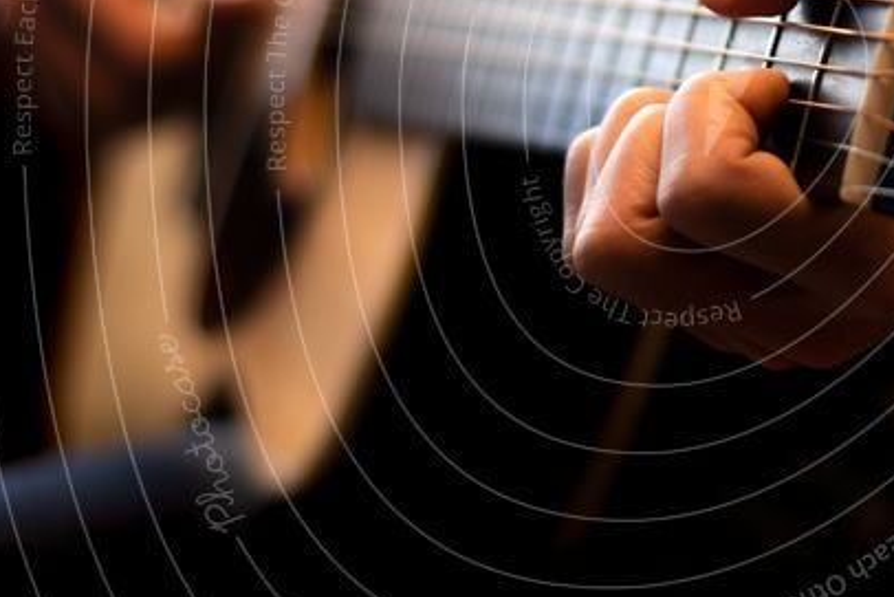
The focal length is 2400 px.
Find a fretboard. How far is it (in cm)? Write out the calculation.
Pixel: (540, 34)
Edge pixels: (342, 34), (831, 34)
Size in pixels = 831 - 342 = 489 px
True size ≈ 17.1 cm
Distance = focal length * true size / size in pixels = 2400 * 17.1 / 489 = 83.9 cm
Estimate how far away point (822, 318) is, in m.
0.765
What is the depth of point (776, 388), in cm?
83.7
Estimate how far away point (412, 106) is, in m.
0.897
